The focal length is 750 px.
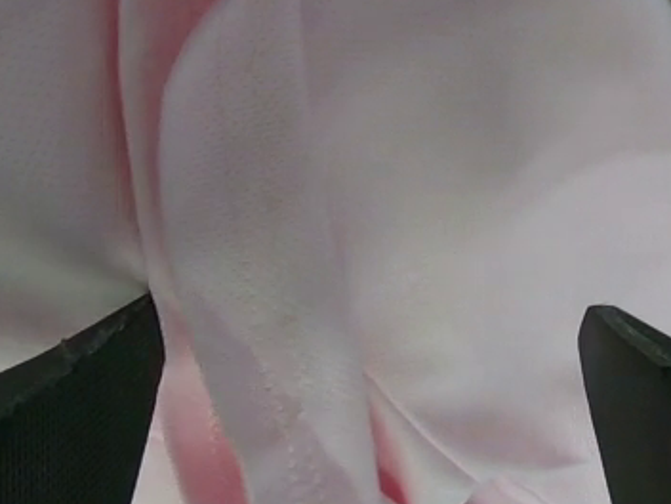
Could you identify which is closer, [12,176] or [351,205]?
[12,176]

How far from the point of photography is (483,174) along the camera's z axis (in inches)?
6.53

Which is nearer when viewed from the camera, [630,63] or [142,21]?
[142,21]

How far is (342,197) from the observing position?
15.7 cm

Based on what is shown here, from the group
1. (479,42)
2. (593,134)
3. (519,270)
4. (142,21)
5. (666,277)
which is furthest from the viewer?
(666,277)

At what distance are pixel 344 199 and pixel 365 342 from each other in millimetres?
40

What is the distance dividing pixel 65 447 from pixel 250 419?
2.39 inches

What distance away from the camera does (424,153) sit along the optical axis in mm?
158

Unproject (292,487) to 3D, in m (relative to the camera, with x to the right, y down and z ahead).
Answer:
(-0.010, 0.054, 0.175)

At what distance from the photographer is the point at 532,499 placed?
0.246m

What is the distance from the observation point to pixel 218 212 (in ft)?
0.463

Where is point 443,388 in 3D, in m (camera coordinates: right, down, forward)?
(0.029, 0.036, 0.199)

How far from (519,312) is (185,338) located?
88mm

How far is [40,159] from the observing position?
133mm

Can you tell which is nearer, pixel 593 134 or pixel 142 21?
pixel 142 21

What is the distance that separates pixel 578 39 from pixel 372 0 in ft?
0.154

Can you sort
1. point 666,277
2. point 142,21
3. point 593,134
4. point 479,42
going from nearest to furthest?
point 142,21 < point 479,42 < point 593,134 < point 666,277

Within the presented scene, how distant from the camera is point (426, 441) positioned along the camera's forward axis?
206 mm

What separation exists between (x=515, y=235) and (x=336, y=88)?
0.063 m

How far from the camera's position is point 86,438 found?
0.370ft

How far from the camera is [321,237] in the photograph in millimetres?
154

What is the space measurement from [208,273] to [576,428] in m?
0.138

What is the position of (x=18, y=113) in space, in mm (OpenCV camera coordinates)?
(-53, -23, 128)
